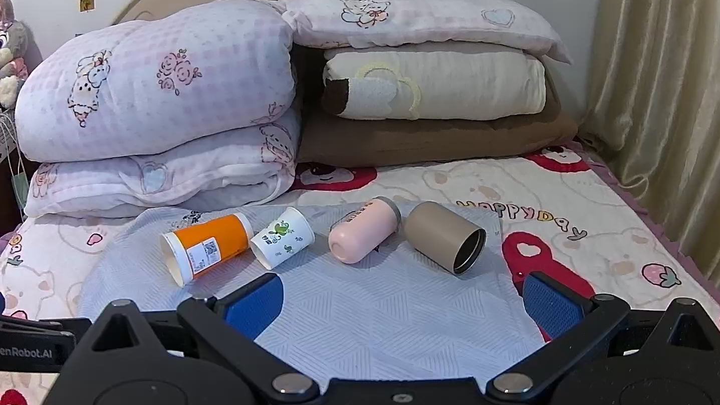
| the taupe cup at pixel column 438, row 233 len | 11.9 cm |
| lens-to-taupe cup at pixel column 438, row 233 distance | 51.5 cm |
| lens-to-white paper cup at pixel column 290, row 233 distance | 51.0 cm |
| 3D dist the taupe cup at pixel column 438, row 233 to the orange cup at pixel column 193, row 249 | 34.2 cm |
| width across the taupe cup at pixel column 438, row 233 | 7.4 cm |
